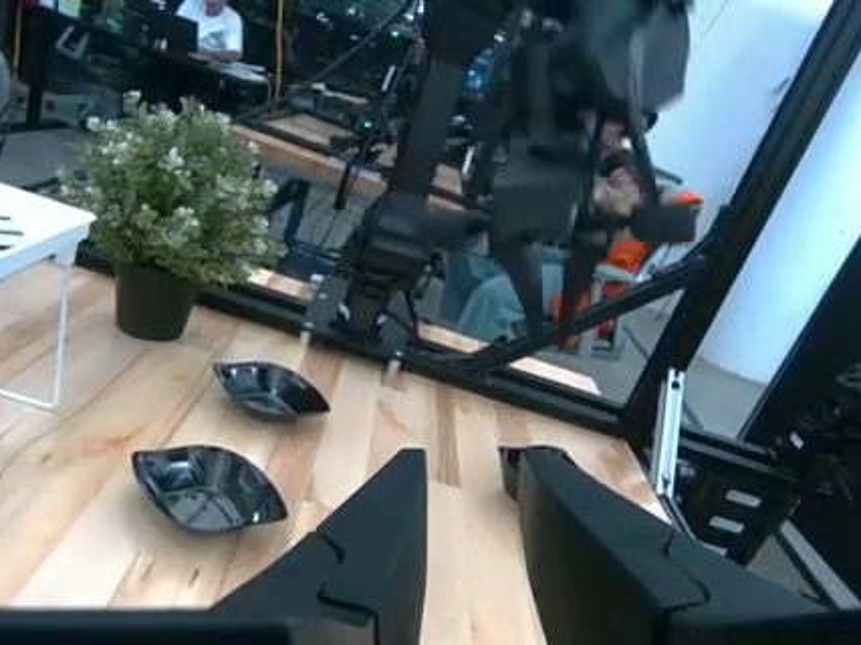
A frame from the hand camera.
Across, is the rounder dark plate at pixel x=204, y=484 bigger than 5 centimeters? Yes
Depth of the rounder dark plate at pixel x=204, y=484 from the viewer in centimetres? Around 44.8 centimeters
